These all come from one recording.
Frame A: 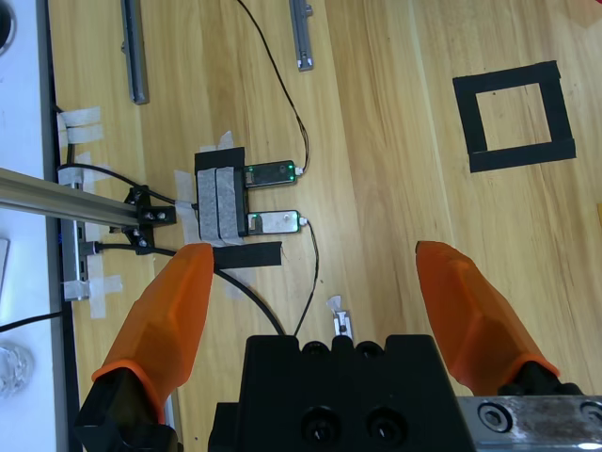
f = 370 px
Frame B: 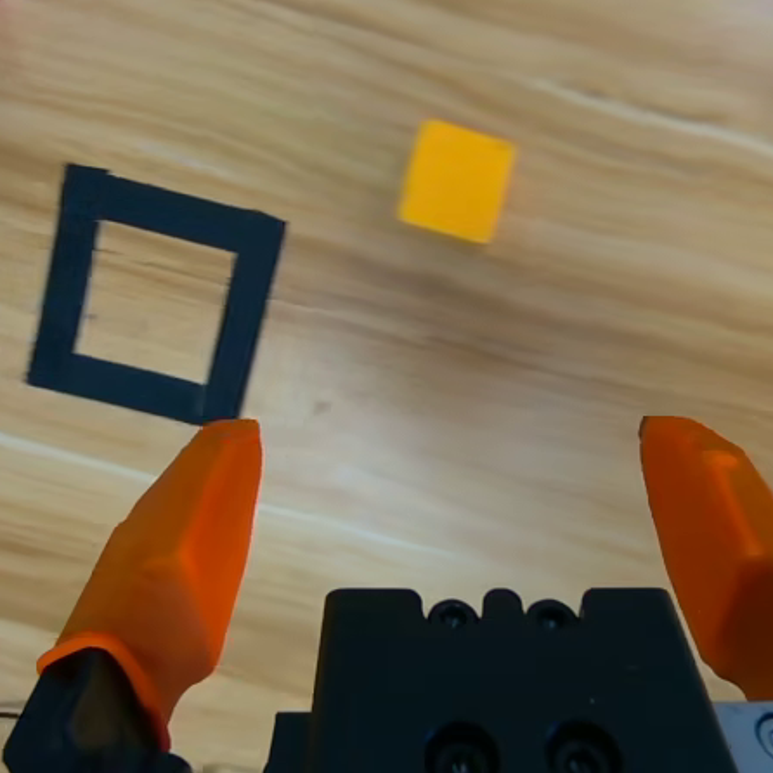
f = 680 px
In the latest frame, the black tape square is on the left.
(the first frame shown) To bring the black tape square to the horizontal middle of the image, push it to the left.
